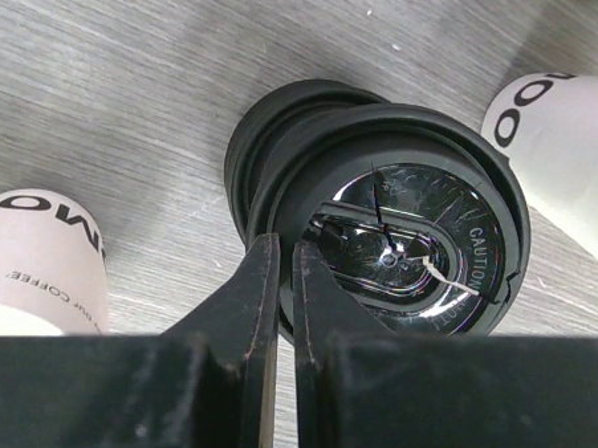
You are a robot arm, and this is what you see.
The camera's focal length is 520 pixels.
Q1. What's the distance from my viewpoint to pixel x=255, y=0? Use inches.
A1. Maybe 8.6 inches.

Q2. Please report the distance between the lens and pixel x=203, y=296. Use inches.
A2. It's about 11.0 inches away.

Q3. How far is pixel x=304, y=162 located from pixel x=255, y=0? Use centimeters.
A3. They're about 10.6 centimeters apart.

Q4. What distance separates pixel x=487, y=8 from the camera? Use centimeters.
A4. It's roughly 24.8 centimeters from the lens.

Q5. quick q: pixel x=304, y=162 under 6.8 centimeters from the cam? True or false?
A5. false

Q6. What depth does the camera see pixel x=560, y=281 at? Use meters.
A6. About 0.344 meters from the camera.

